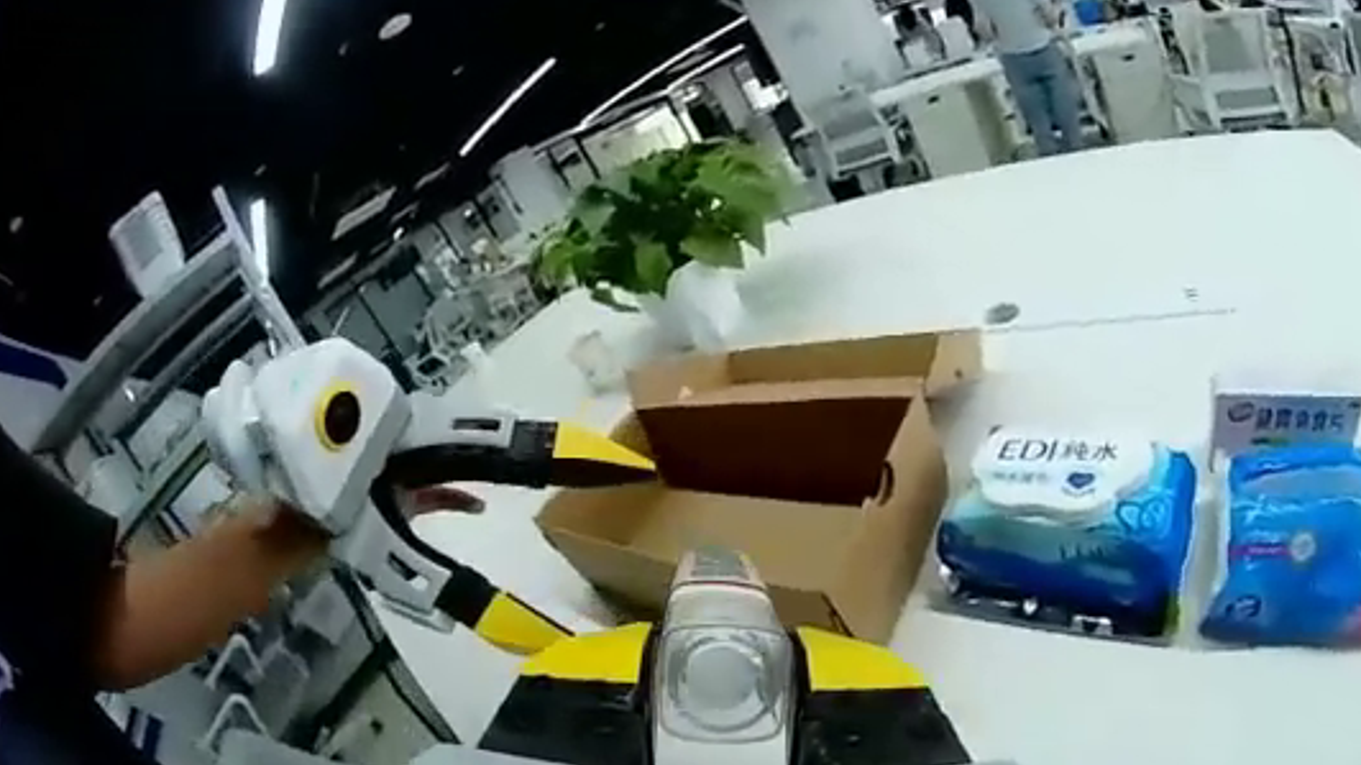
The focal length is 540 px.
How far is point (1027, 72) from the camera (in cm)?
204.5
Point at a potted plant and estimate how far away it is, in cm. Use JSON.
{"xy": [656, 234], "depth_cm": 71.3}
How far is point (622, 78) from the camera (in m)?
5.10
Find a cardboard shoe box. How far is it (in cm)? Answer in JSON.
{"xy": [796, 456], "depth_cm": 42.7}
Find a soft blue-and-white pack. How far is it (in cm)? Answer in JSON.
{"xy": [1070, 528], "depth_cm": 22.5}
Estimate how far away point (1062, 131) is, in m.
2.14
